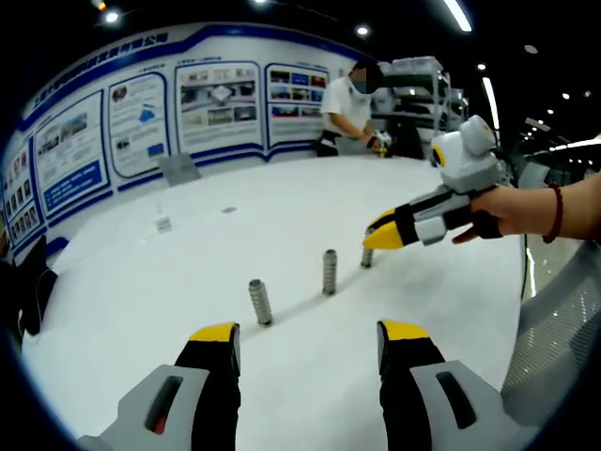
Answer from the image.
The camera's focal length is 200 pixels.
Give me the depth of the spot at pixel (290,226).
Somewhere near 387 mm.
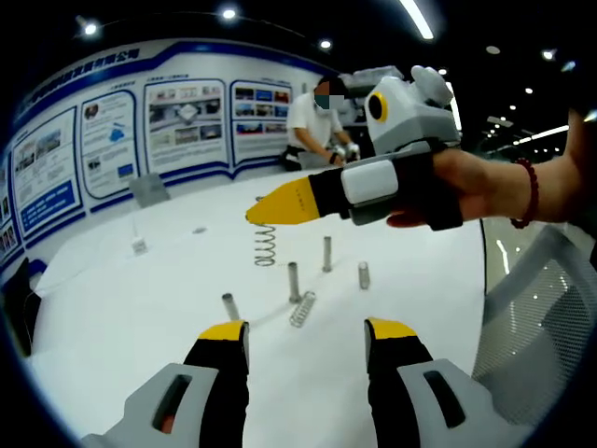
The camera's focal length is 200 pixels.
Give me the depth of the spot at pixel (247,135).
Somewhere near 2181 mm.
